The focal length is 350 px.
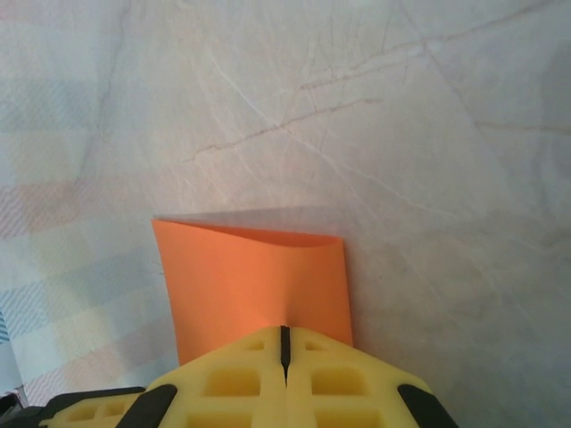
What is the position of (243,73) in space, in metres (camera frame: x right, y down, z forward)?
(-0.010, -0.038, 0.094)

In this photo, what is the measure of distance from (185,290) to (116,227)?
0.059m

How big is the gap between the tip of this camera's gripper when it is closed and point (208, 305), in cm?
4.6

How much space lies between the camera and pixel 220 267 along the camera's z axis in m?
0.117

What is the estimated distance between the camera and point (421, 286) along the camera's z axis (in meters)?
0.074

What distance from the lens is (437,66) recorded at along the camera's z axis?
62 mm

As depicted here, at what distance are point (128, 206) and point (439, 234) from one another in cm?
13.4

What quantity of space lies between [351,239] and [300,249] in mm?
13

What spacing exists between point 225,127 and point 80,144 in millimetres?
115

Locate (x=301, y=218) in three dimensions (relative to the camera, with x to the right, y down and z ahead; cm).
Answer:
(0.5, 0.1, 9.2)

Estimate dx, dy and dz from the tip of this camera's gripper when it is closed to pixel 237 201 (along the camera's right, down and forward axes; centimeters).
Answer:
(-1.5, -3.9, 1.4)

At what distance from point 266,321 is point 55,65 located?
0.171 meters

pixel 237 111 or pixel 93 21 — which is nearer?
pixel 237 111

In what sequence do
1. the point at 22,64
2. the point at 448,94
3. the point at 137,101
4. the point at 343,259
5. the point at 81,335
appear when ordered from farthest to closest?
the point at 81,335 > the point at 22,64 > the point at 137,101 > the point at 343,259 > the point at 448,94

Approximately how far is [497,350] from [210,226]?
87 mm

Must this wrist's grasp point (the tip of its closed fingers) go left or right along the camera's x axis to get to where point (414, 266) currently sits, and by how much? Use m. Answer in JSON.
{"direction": "right", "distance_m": 0.027}

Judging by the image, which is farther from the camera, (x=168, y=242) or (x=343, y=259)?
(x=168, y=242)

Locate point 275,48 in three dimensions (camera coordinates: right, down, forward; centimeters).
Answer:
(-0.1, -4.1, 8.5)

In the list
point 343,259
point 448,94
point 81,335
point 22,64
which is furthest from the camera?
point 81,335

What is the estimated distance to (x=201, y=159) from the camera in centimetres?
11.4

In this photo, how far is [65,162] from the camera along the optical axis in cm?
19.9

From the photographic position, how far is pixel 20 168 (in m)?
0.267

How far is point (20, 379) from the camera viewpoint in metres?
0.553

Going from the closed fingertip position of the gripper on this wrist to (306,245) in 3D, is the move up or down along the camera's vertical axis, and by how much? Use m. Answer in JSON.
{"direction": "up", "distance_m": 0.027}

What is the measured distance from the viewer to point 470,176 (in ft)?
0.207

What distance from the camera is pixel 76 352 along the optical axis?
283 millimetres

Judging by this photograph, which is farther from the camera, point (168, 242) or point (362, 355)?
point (168, 242)
